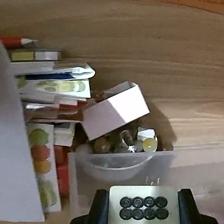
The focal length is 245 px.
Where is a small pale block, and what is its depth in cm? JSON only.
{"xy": [144, 211], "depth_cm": 10.9}
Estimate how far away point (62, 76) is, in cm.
20.9
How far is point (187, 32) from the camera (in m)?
0.293
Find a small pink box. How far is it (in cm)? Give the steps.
Location: (116, 110)
Endpoints: (82, 124), (142, 94)
Size in pixels = √((142 - 82)² + (124 - 94)²) = 67 px
Actual size ≈ 7.0 cm
Distance = focal length × actual size / size in pixels = 245 × 7.0 / 67 = 25.6 cm
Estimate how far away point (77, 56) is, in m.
0.276
